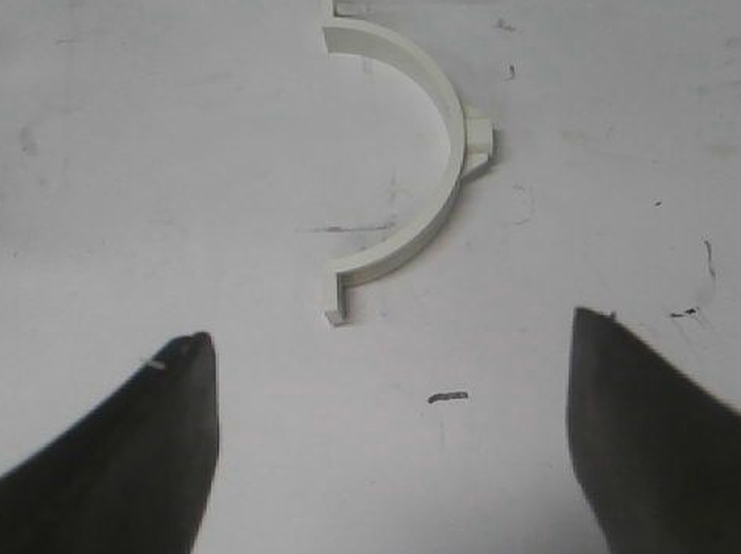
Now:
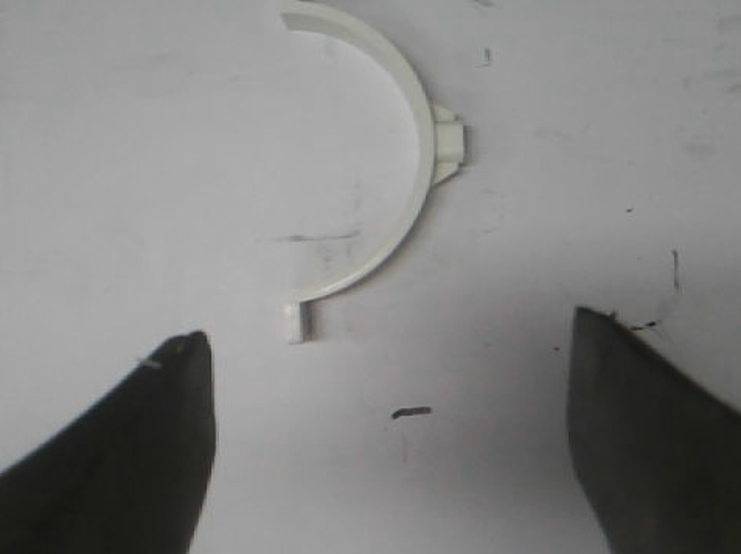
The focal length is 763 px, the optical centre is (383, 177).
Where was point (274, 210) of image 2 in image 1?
[312, 205]
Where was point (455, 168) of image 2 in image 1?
[485, 160]
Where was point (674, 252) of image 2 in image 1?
[707, 242]
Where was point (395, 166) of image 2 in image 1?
[427, 166]
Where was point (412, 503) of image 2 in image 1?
[449, 493]
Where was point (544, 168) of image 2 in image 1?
[571, 166]
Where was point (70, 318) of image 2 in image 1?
[110, 306]
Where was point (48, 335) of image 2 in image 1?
[87, 322]
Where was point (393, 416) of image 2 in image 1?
[430, 401]
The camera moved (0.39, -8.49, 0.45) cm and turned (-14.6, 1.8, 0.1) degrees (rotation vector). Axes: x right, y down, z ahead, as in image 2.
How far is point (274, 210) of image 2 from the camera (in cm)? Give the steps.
Same point in image 1: (312, 205)
Lens distortion: small
Corrected for the turn = (312, 205) rotated by (14.6, -1.8, -0.1) degrees = (286, 8)
Parallax in y = 8 - 210 = -202 px
Pixels from centre = 8 - 177 = -169 px
Depth = (focal length * move down - pixels from centre * move ahead) / parallax = (763 * (-8.49) - (-169) * 0.45) / (-202) = (-6477.87 - (-76.05)) / (-202) = -6401.82 / (-202) = 31.7 cm
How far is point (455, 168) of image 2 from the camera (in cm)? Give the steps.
Same point in image 1: (485, 160)
Lens distortion: small
Corrected for the turn = (485, 160) rotated by (14.6, -1.8, -0.1) degrees = (464, -40)
Parallax in y = -40 - 168 = -208 px
Pixels from centre = -40 - 177 = -217 px
Depth = (focal length * move down - pixels from centre * move ahead) / parallax = (763 * (-8.49) - (-217) * 0.45) / (-208) = (-6477.87 - (-97.65)) / (-208) = -6380.22 / (-208) = 30.7 cm
